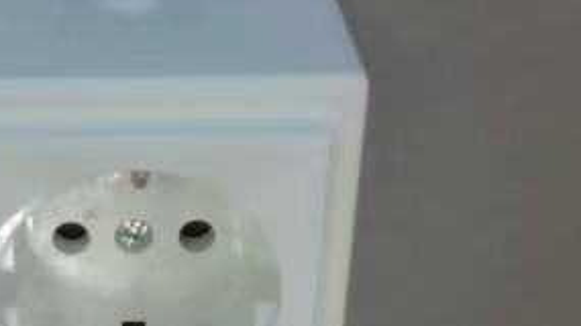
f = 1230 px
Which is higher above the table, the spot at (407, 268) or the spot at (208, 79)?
The spot at (208, 79).

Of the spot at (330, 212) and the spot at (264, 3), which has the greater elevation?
The spot at (330, 212).

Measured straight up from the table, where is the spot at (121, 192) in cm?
About 3.5 cm.

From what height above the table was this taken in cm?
About 19.6 cm.

